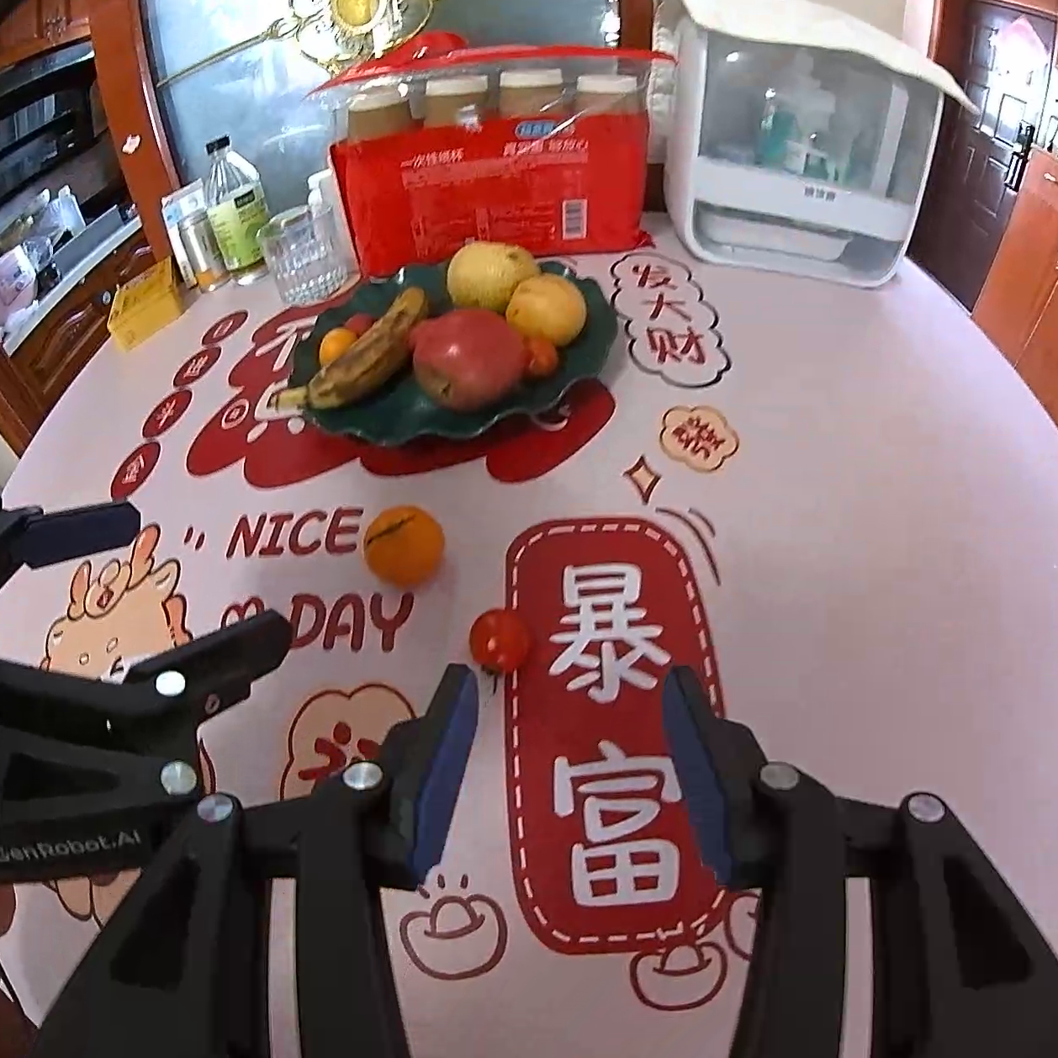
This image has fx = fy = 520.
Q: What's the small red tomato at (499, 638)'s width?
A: 27 millimetres
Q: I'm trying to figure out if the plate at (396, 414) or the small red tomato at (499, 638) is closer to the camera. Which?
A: the small red tomato
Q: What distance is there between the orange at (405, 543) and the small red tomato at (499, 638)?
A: 62 millimetres
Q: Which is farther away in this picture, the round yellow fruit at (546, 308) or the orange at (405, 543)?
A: the round yellow fruit
